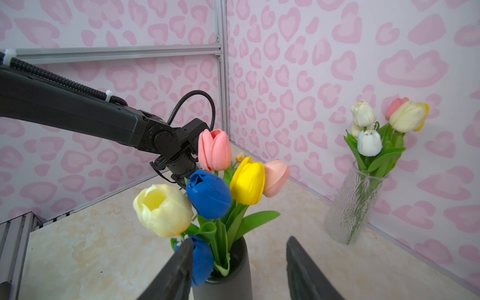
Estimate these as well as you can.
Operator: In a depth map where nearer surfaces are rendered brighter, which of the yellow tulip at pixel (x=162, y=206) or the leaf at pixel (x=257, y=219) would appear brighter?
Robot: The yellow tulip
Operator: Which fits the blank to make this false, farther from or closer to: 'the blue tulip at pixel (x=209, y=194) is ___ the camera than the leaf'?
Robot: Farther from
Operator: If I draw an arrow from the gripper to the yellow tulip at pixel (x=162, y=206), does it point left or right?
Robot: Left
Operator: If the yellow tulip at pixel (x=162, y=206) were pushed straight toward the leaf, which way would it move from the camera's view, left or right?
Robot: Right
